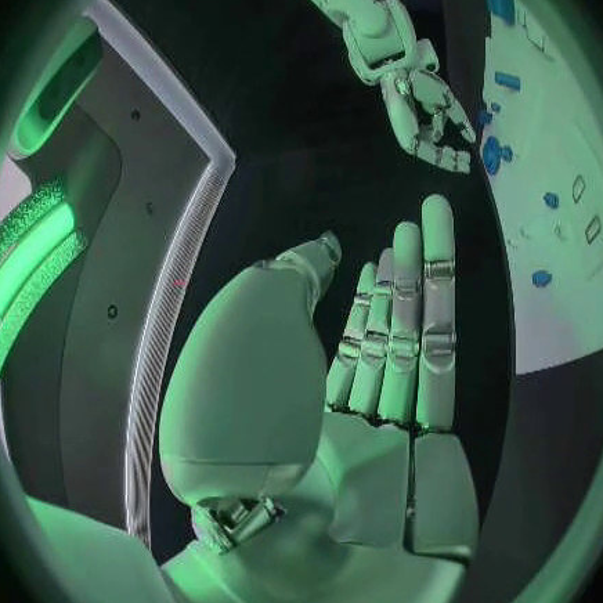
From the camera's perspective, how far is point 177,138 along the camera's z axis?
126.2 centimetres

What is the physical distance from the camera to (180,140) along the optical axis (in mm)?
1286

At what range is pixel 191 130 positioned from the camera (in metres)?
1.327

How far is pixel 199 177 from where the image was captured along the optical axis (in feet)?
4.933

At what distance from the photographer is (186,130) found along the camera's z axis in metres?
1.305

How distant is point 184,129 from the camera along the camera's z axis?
1291mm

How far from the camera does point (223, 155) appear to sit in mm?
1598

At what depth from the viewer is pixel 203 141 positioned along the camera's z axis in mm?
1434

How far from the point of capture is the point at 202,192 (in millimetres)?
1514
